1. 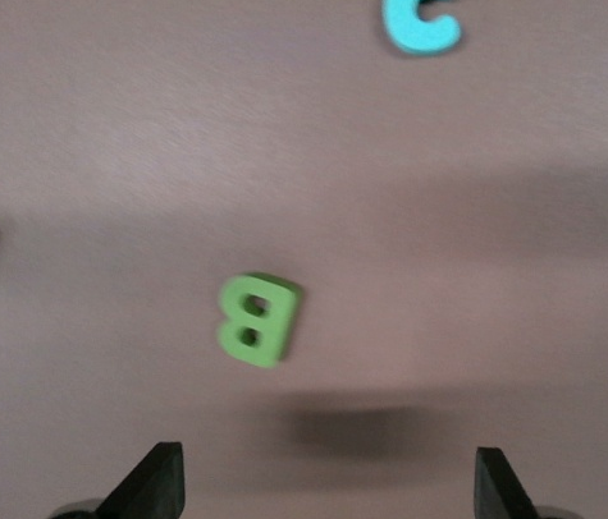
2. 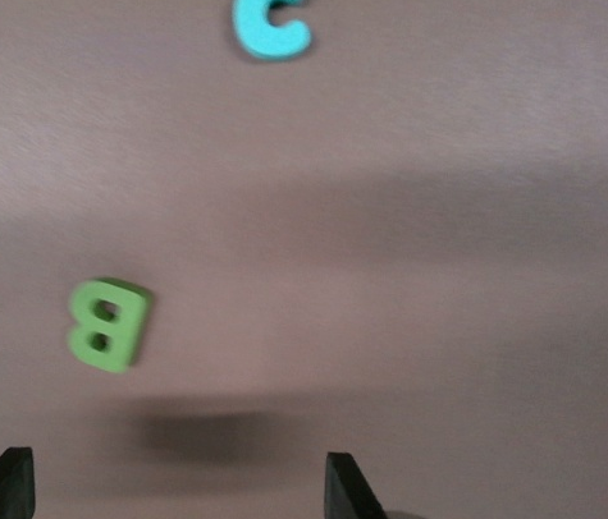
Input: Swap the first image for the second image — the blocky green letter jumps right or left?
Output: Left
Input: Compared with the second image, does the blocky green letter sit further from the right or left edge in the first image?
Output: Left
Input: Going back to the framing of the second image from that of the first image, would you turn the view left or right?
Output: Right
